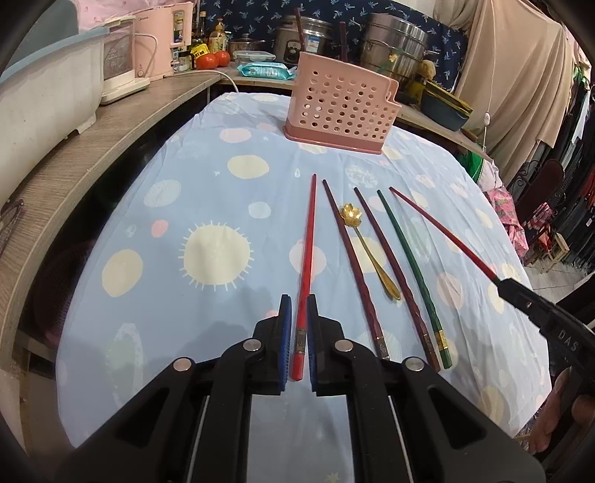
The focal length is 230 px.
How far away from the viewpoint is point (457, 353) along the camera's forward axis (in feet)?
0.546

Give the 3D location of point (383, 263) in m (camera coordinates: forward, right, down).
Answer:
(0.219, 0.087, 0.023)

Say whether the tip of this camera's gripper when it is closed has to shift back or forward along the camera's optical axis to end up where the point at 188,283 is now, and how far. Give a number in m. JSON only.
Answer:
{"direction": "forward", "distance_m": 0.035}

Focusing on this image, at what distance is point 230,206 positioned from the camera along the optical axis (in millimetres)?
226

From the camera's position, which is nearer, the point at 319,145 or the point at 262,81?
the point at 319,145

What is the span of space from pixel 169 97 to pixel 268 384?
466mm

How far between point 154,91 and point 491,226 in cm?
76.8

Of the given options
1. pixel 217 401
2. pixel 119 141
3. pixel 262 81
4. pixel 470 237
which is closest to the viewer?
pixel 217 401

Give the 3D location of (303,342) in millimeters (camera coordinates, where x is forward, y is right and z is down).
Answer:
(156, 4, 75)

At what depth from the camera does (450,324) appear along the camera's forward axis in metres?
0.187

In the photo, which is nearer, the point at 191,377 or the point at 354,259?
the point at 191,377

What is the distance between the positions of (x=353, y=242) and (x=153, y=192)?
22.9 centimetres

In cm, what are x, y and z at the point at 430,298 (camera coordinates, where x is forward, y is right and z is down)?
(20.3, 13.6, 5.9)

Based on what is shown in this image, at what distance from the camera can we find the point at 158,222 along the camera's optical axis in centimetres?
19.4

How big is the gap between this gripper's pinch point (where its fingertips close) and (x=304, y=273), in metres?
0.065

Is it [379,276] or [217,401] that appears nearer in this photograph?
[217,401]

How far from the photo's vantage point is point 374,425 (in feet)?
0.134

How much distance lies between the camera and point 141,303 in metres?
0.145

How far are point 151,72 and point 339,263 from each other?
0.678 m

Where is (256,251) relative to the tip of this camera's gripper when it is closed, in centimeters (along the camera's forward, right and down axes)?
(6.9, -3.7, -2.6)

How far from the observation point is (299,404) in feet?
0.416

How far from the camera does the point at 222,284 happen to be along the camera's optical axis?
0.173 m

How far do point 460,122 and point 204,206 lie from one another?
982mm

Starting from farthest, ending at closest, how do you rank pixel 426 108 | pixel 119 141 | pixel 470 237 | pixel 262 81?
pixel 426 108
pixel 262 81
pixel 470 237
pixel 119 141

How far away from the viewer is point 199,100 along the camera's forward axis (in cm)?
42.4

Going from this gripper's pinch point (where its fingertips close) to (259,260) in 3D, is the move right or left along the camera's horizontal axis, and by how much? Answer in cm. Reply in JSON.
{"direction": "left", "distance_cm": 3.3}

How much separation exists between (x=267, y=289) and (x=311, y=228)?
8.1cm
